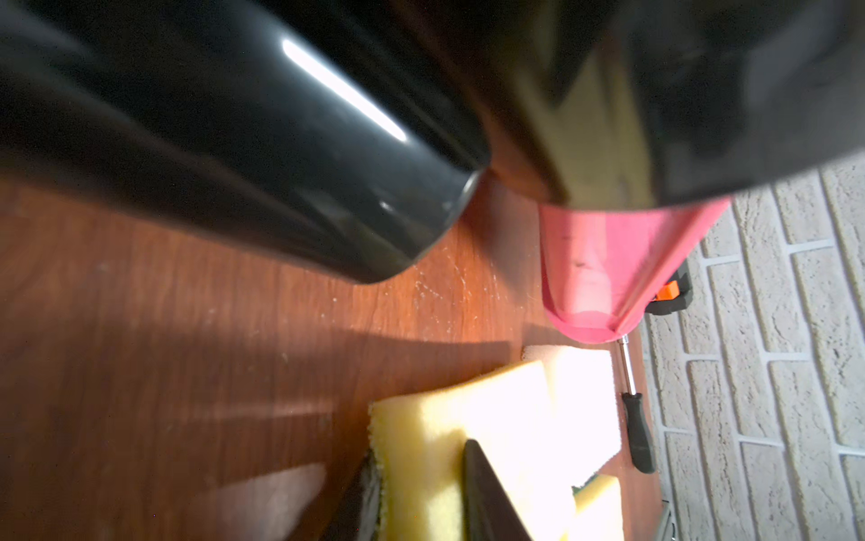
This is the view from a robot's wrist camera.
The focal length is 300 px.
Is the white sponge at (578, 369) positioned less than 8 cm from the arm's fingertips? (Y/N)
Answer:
N
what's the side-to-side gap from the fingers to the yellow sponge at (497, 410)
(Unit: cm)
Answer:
right: 2.6 cm
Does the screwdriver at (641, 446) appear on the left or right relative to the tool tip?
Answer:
right
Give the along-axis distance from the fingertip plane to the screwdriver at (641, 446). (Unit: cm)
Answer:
16.8 cm
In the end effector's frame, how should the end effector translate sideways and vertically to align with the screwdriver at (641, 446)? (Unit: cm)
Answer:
right: 24.9 cm and down: 23.0 cm
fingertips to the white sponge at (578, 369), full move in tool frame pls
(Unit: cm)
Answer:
right: 9.9 cm, down: 5.0 cm and forward: 8.9 cm
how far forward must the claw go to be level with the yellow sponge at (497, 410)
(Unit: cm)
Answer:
1.7 cm
